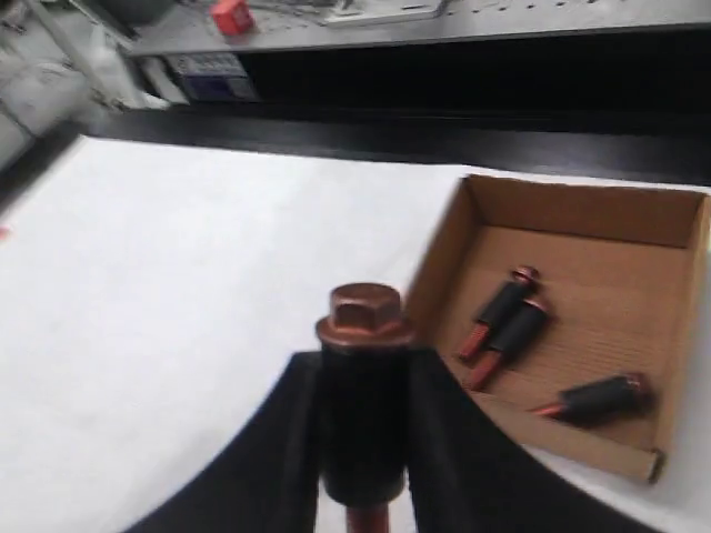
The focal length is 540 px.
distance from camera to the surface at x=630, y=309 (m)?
0.337 m
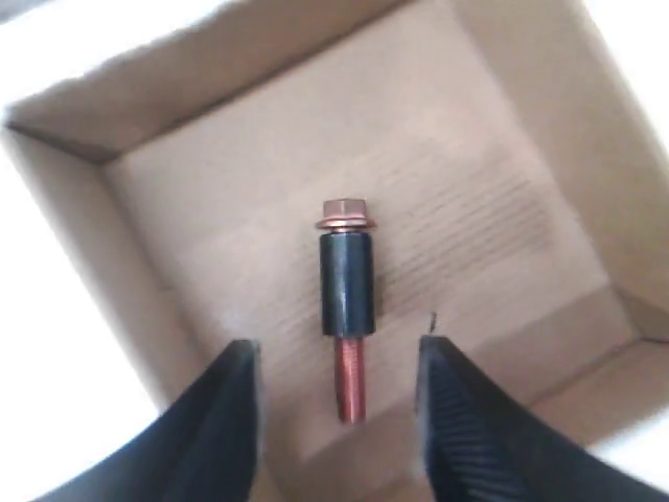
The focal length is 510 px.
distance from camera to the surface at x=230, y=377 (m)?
0.094 m
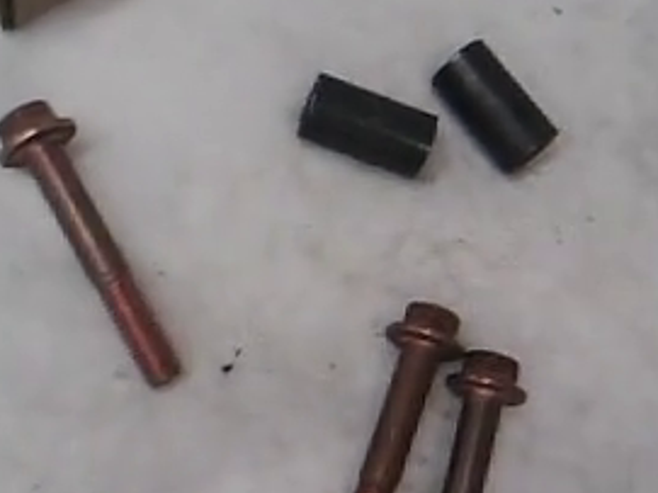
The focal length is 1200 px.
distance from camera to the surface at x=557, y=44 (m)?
0.352 m
